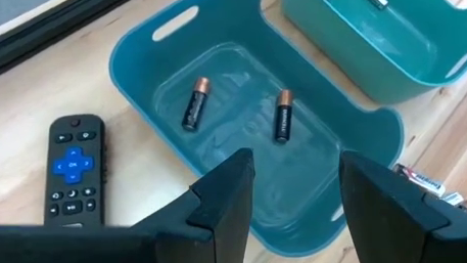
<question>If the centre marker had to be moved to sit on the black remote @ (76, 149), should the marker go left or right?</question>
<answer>left</answer>
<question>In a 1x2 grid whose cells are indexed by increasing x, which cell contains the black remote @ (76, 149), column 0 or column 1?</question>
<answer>column 0</answer>
